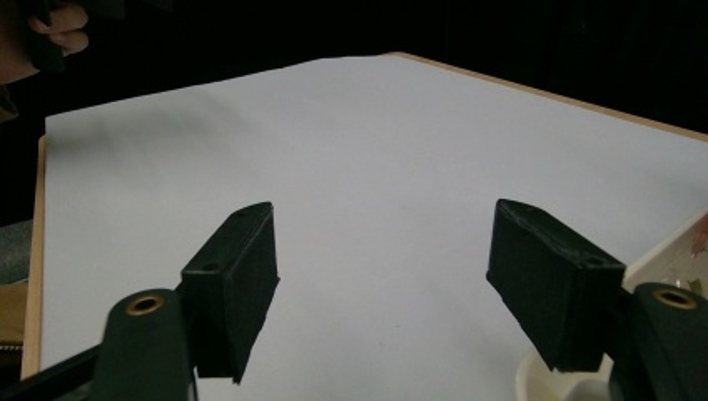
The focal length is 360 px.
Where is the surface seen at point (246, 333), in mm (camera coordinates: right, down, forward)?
(-22, 27, 73)

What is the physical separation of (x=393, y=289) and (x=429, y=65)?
458 millimetres

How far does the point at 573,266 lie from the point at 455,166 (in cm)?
25.3

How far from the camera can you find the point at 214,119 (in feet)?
1.370

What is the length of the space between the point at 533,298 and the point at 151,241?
9.65 inches

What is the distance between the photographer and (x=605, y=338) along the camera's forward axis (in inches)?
2.69

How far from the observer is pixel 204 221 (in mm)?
263

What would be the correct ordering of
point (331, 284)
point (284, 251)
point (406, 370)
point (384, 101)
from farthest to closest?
point (384, 101) > point (284, 251) > point (331, 284) > point (406, 370)

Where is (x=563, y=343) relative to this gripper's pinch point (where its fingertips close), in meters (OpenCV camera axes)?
(0.032, 0.021, -0.042)

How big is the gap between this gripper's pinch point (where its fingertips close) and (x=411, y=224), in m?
0.141

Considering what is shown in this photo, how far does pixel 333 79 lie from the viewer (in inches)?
20.68

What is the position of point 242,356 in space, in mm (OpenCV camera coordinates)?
(-22, 31, 71)

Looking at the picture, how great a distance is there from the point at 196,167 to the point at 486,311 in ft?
0.877

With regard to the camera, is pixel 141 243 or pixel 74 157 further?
pixel 74 157

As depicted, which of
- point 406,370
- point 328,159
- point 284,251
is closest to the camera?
point 406,370

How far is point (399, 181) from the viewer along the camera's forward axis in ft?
0.970

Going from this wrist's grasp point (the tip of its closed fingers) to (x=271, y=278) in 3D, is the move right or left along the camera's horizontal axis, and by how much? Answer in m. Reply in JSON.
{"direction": "left", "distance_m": 0.029}

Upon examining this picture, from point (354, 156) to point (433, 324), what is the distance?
0.609 ft

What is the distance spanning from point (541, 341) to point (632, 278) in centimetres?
8.9

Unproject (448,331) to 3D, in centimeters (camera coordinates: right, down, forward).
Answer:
(4.7, 6.5, 17.9)

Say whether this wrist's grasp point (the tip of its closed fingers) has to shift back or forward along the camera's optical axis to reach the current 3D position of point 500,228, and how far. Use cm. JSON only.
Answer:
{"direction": "back", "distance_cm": 2.0}

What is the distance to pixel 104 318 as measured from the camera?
0.646ft

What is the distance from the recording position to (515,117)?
39.1cm

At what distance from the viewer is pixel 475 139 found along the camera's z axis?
35.2cm

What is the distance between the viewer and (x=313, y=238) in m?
0.242

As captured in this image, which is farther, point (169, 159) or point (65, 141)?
point (65, 141)

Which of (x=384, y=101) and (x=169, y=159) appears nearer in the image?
(x=169, y=159)
